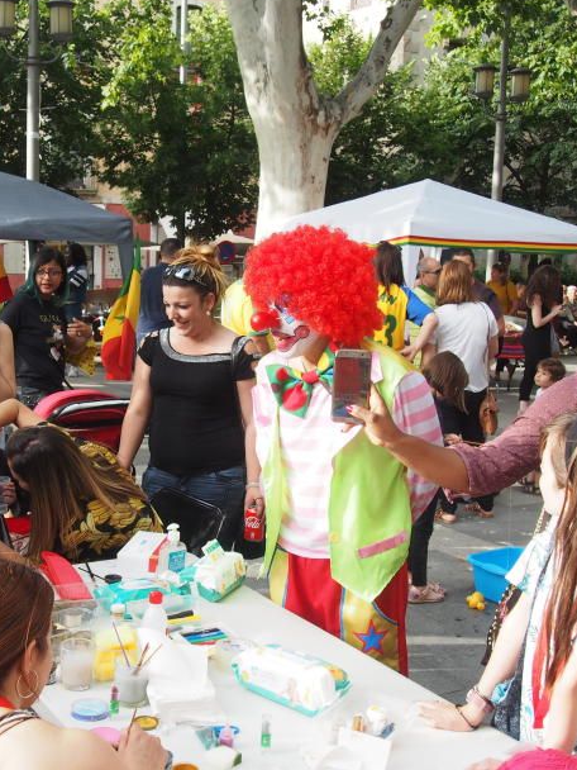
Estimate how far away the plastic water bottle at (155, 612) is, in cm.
279.7
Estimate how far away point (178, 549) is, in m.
3.365
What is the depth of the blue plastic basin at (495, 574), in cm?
467.6
